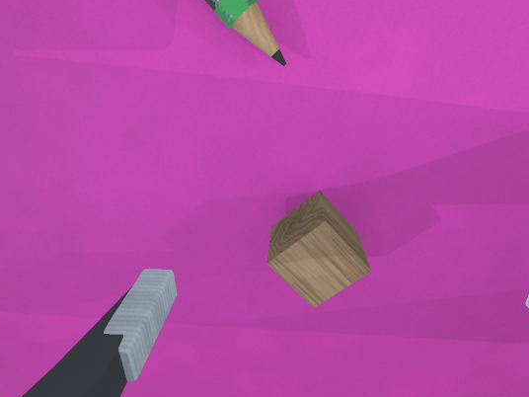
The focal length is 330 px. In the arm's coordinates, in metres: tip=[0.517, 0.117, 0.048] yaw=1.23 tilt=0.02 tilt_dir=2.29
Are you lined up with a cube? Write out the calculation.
Cube: at (317, 251)
Where the gripper would land: (345, 267)
Error right in the image ≈ -0.008 m
Error up in the image ≈ 0.006 m
Image right, in the arm's axes = (cos(yaw), sin(yaw)) = (cos(1.23), sin(1.23)) = (0.334, 0.942)
Image up, in the arm's axes = (-sin(yaw), cos(yaw)) = (-0.942, 0.334)
Move = error right × image right + error up × image up = -0.008 × (0.334, 0.942) + 0.006 × (-0.942, 0.334) = (-0.008, -0.006) m
New position = tip + move = (0.517, 0.117) + (-0.008, -0.006) = (0.509, 0.111) m
Distance to move = √((-0.008)² + (-0.006)²) = 0.010 m
Lined up (within 0.02 m)? 0.010 < 0.02, so yes
